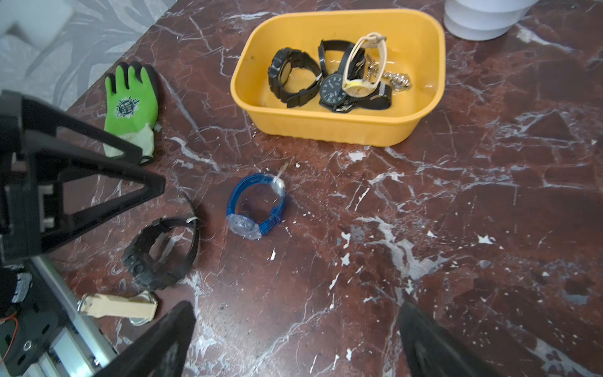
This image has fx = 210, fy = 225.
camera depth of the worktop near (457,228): 228 mm.
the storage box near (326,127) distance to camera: 252 mm.
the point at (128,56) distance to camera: 456 mm.
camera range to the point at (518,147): 247 mm.
